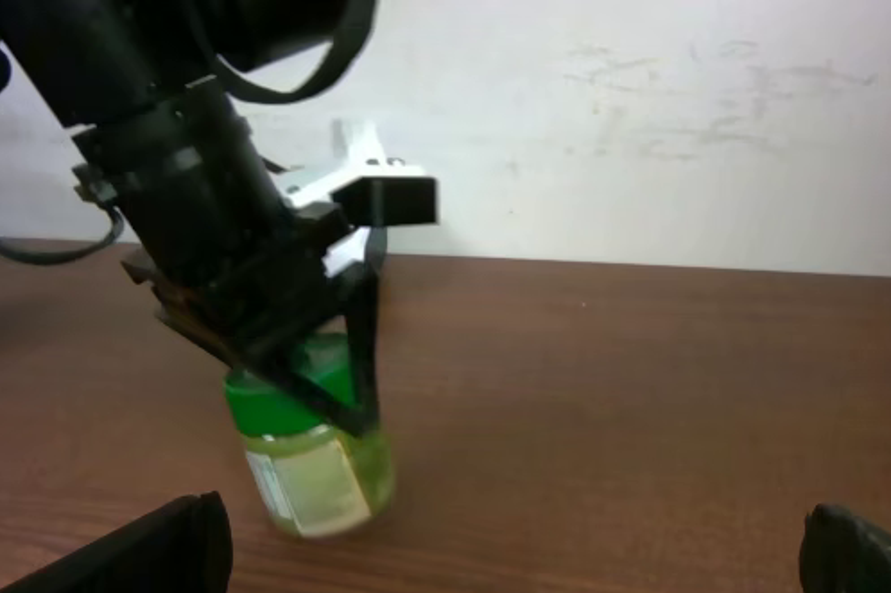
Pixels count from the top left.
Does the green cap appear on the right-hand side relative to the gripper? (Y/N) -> N
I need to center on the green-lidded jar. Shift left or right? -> left
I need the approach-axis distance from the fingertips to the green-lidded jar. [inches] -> 5.3 in more.
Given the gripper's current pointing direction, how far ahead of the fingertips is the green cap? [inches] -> Around 5.2 in to go.
